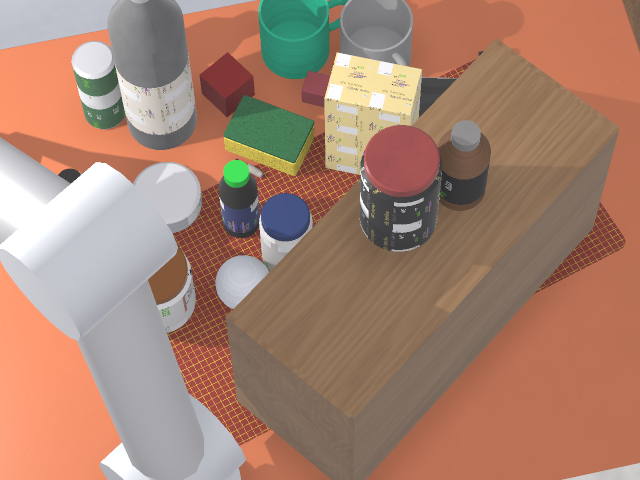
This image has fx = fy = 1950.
<question>Could you estimate how far the sponge at (269, 135) is from the camera in metres? Return JSON.</question>
<answer>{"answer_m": 2.4}</answer>
<question>depth from camera for the mug at (377, 30)
(in metres) Return JSON.</question>
<answer>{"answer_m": 2.5}</answer>
<question>Compared to the spot at (368, 150), how much farther from the lens is the bottle at (239, 200) in metres? Return JSON.</question>
<answer>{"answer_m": 0.3}</answer>
